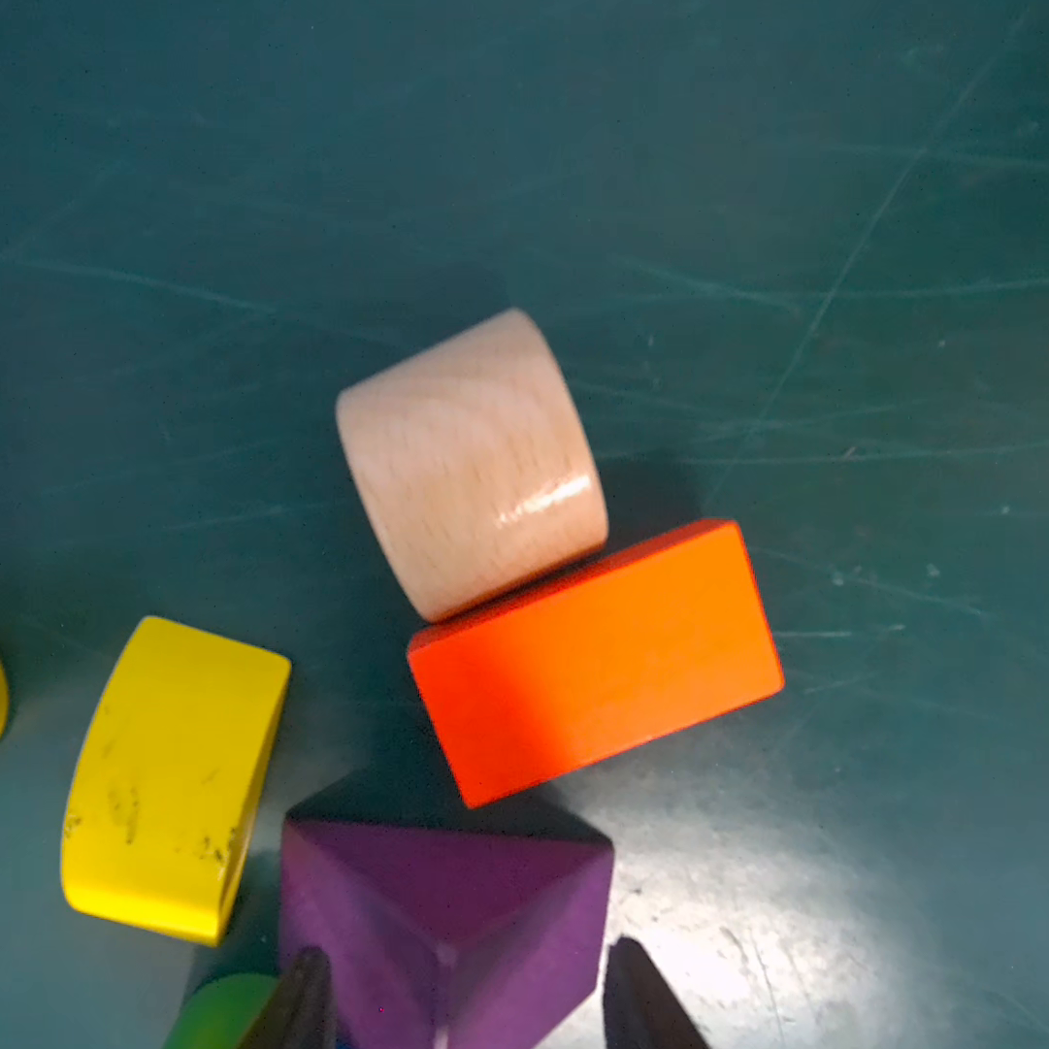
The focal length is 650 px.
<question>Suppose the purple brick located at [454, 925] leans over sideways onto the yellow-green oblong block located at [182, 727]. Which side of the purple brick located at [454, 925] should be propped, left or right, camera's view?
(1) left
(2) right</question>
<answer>(1) left</answer>
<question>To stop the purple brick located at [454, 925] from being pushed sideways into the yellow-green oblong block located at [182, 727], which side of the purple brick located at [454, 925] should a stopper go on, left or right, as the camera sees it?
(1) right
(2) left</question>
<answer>(2) left</answer>
